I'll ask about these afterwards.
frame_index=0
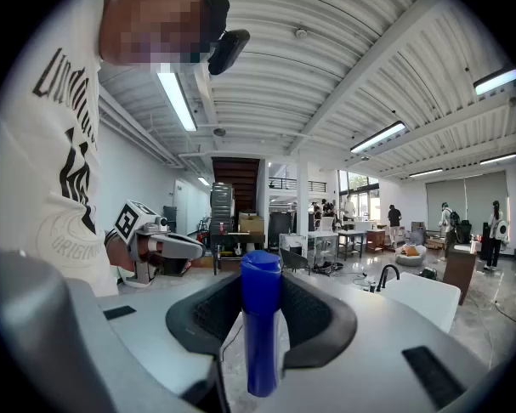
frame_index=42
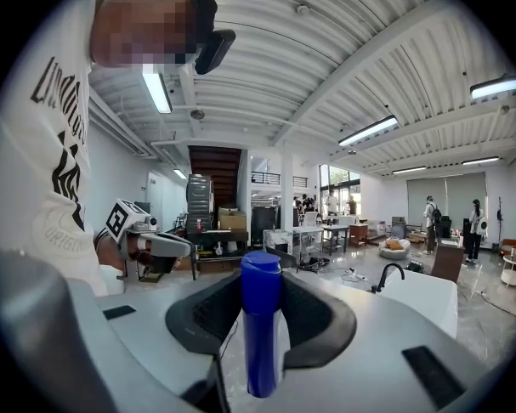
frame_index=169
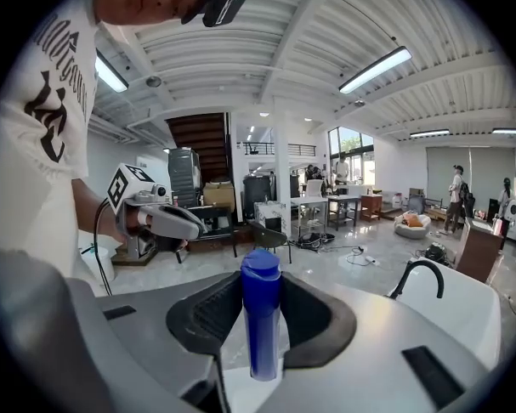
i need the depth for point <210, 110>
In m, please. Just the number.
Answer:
2.09
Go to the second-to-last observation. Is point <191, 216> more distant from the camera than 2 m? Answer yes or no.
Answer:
yes
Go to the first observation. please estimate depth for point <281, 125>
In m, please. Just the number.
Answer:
2.18
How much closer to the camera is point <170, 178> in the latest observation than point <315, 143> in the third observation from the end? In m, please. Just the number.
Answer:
0.50
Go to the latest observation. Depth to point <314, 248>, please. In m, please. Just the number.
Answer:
2.04
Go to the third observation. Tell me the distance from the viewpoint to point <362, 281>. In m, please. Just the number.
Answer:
1.14
